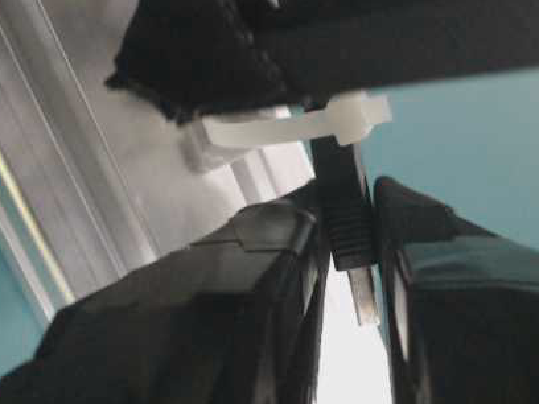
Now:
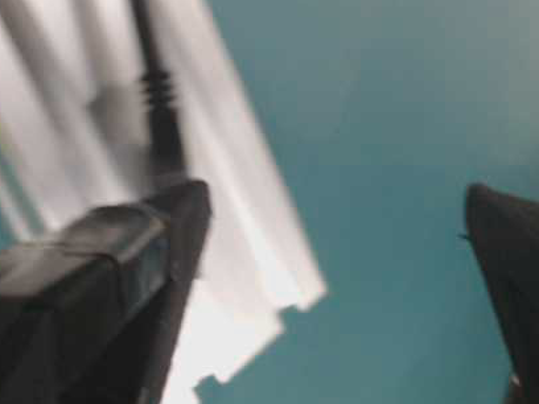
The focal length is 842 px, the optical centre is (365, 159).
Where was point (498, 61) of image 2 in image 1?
out of view
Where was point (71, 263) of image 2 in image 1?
on the gripper
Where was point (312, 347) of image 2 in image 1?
out of view
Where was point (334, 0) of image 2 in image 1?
[491, 208]
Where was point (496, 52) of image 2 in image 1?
out of view
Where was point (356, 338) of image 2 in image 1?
out of view
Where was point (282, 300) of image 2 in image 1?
out of view
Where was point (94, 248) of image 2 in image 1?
on the gripper
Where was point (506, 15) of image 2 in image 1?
out of view
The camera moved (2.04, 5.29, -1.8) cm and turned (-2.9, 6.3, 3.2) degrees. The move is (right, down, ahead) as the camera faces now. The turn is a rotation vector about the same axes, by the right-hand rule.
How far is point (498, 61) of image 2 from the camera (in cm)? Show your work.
In image 1: out of view, so can't triangulate
Depth by eye ~ 33.8 cm
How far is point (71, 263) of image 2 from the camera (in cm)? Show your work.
In image 1: it moves with the camera, so can't triangulate
Depth by eye ~ 10.2 cm
